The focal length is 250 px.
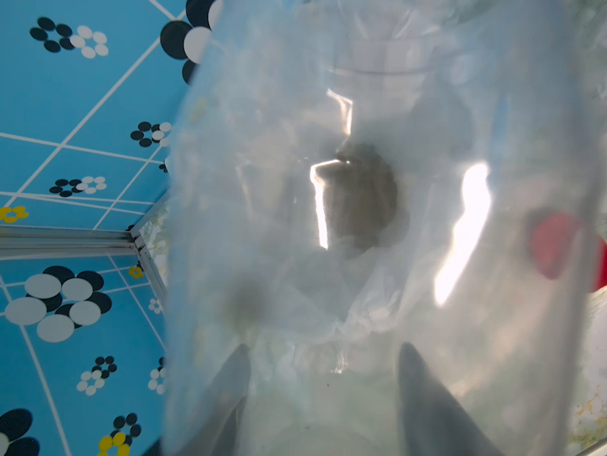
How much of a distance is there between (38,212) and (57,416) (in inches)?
12.38

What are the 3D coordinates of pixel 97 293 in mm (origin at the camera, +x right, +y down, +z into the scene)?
(-394, 116, 523)

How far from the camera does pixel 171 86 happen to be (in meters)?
0.437

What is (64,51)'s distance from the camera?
333 mm

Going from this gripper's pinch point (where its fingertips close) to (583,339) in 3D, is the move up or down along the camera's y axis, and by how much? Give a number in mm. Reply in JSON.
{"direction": "down", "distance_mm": 93}

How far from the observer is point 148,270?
1.974 feet

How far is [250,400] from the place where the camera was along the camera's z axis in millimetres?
71

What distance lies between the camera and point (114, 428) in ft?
1.402

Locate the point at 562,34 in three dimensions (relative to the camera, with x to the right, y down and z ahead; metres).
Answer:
(0.383, -0.268, 0.336)

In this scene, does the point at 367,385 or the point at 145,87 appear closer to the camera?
the point at 367,385

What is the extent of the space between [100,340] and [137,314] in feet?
0.252

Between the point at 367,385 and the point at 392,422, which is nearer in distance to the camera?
the point at 392,422

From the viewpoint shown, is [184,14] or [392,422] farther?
[184,14]

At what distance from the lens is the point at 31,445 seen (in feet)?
1.173

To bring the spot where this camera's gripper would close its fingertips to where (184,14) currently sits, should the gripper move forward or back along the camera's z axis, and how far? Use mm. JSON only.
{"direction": "forward", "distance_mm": 270}

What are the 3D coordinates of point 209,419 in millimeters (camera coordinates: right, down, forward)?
(-23, 44, 66)

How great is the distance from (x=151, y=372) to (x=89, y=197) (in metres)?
0.337

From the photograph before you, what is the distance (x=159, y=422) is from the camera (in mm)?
477

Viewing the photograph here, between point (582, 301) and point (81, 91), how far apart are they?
2.447 ft

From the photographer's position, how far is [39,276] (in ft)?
1.541

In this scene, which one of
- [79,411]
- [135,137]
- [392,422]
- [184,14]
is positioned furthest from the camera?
[135,137]

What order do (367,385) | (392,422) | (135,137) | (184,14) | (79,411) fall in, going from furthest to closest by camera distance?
(135,137) > (79,411) > (184,14) > (367,385) > (392,422)

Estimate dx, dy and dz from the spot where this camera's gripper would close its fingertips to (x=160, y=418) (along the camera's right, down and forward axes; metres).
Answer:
(-0.257, 0.267, 0.385)

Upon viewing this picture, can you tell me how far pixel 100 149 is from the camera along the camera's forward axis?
1.494 ft

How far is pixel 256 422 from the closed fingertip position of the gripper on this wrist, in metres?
0.029

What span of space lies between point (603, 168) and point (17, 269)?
90.0 centimetres

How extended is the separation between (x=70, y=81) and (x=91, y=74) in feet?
0.086
